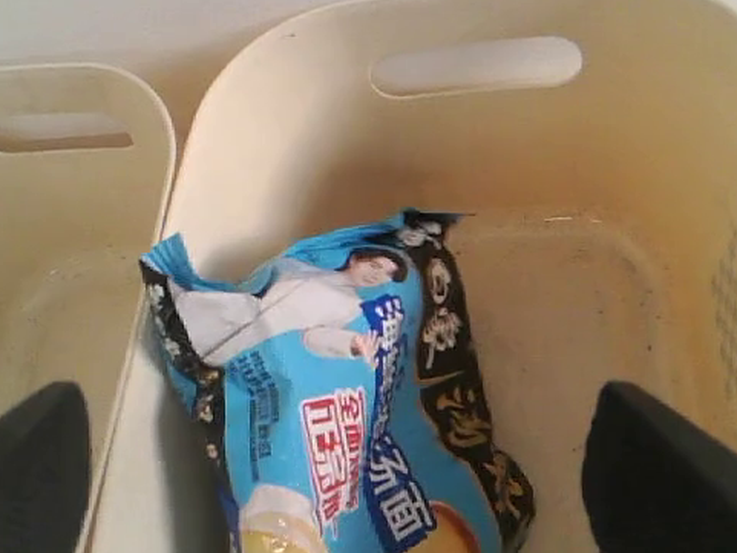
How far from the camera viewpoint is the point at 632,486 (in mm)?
94

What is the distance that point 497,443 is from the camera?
307 mm

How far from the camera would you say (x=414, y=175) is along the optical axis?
323mm

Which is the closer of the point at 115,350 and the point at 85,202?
the point at 85,202

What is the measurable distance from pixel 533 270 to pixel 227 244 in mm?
148

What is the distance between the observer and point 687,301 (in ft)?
0.95

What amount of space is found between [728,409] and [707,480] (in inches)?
7.05

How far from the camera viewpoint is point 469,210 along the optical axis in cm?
34.7

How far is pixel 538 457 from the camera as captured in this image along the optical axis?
30.2 centimetres

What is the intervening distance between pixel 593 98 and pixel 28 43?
210mm

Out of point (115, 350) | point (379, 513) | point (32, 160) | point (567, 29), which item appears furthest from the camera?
point (115, 350)

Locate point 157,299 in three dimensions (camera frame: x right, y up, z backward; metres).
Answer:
(-0.059, -0.006, -0.209)

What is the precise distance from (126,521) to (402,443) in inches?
3.25

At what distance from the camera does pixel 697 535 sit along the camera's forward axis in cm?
8.1

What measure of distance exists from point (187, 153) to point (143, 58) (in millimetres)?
69

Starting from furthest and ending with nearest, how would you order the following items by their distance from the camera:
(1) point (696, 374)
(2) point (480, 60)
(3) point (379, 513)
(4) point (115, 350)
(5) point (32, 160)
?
(4) point (115, 350) → (5) point (32, 160) → (1) point (696, 374) → (2) point (480, 60) → (3) point (379, 513)

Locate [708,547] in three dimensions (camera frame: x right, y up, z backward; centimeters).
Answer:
(3.4, -2.7, -7.9)

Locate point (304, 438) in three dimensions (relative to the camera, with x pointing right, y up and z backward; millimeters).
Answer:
(-17, -43, -204)

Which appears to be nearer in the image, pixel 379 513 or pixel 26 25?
pixel 379 513

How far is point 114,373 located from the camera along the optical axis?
0.38 metres

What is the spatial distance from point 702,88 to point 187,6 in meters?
0.17

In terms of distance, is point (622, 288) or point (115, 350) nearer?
point (622, 288)

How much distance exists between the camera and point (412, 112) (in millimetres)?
288
